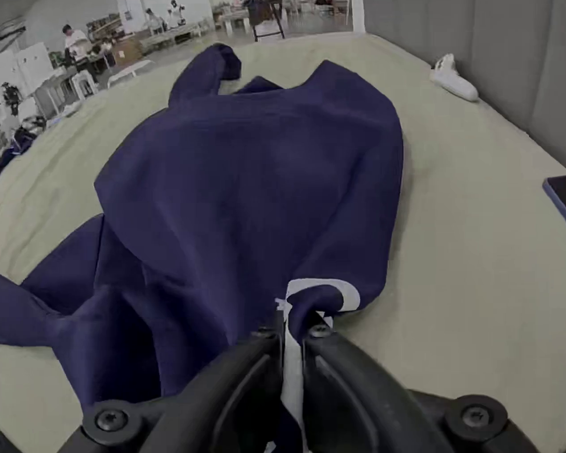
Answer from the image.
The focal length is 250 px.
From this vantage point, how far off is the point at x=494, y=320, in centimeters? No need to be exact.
Roughly 12 cm from the viewpoint.
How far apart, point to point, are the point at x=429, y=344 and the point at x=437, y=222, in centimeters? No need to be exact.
Looks like 10 cm.
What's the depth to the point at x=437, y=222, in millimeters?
183 mm, roughly.
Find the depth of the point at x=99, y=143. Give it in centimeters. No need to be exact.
Depth: 40 cm.
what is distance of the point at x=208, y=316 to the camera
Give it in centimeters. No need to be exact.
It's 16 cm away.
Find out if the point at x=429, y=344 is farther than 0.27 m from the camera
no
